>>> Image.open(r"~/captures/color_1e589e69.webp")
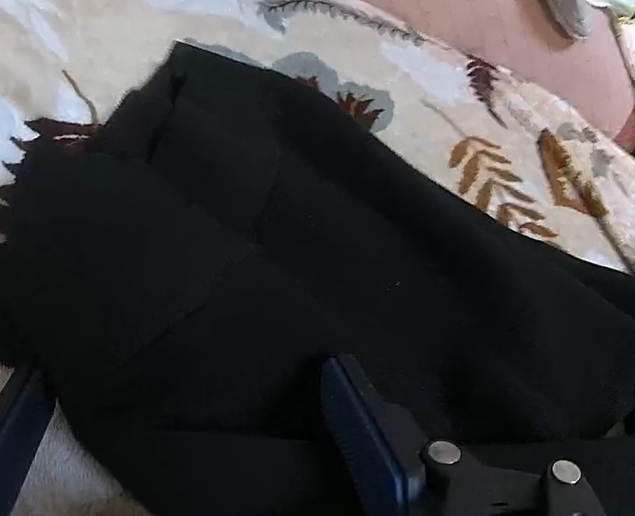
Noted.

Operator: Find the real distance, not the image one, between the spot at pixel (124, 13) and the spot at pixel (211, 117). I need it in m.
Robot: Around 0.13 metres
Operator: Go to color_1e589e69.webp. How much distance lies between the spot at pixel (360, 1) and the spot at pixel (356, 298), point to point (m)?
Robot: Around 0.42 metres
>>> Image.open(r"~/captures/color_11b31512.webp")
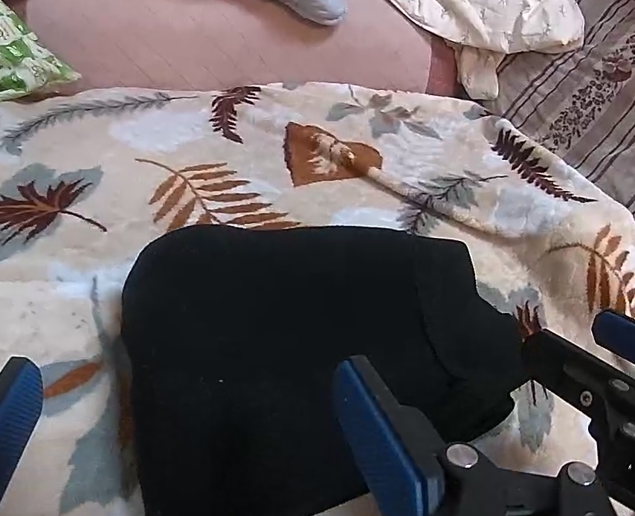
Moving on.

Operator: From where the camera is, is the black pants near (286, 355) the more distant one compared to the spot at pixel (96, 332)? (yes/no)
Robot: No
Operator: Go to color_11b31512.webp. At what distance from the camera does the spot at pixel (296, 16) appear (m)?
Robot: Around 0.59 metres
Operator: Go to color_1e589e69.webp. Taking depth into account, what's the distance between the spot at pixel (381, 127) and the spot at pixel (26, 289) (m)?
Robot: Around 0.23 metres
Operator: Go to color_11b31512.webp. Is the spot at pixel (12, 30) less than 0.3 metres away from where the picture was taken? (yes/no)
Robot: No
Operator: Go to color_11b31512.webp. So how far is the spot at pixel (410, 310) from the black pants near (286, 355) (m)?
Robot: Around 0.08 metres
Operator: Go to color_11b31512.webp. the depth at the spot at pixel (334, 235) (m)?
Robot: Around 0.26 metres
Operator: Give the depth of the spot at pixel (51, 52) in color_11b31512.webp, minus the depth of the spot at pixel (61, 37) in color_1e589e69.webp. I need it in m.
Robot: 0.25 metres
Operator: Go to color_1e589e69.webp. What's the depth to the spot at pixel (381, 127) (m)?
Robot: Around 0.28 metres
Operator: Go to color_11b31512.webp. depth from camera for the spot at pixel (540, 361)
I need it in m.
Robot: Around 0.16 metres
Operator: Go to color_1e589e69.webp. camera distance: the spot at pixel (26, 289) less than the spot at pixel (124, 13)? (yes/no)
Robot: Yes
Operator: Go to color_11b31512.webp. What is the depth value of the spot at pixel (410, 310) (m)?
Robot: Around 0.24 metres
